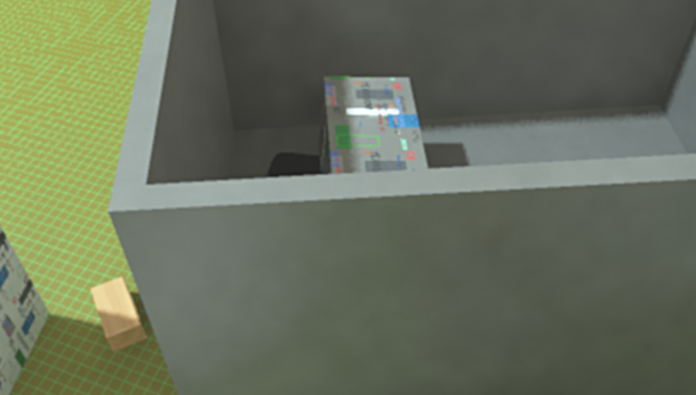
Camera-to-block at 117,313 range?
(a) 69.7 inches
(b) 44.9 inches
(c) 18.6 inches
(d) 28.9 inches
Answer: (c) 18.6 inches
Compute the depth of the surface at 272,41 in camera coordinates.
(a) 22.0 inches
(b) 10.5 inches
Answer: (a) 22.0 inches
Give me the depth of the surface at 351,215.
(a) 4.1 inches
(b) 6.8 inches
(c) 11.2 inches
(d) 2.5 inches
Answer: (c) 11.2 inches
